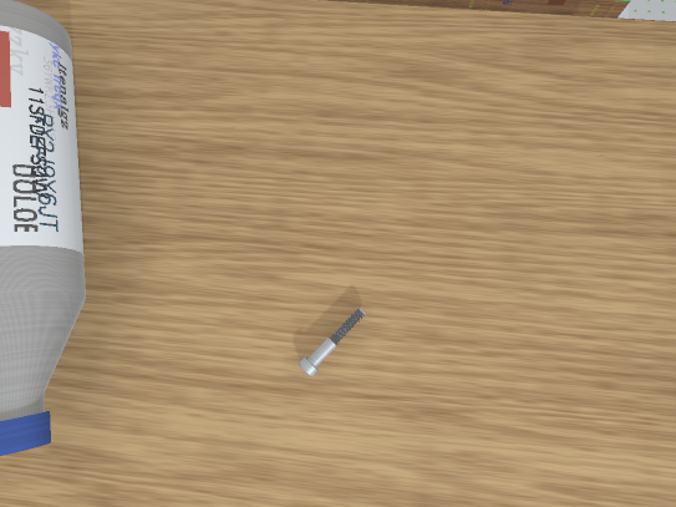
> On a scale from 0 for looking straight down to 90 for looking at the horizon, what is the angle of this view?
10°.
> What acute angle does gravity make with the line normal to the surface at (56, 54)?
80°.
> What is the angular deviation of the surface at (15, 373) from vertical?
43°.
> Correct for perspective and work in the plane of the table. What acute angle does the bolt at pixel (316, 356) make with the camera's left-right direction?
45°.
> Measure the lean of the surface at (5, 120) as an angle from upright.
56°.
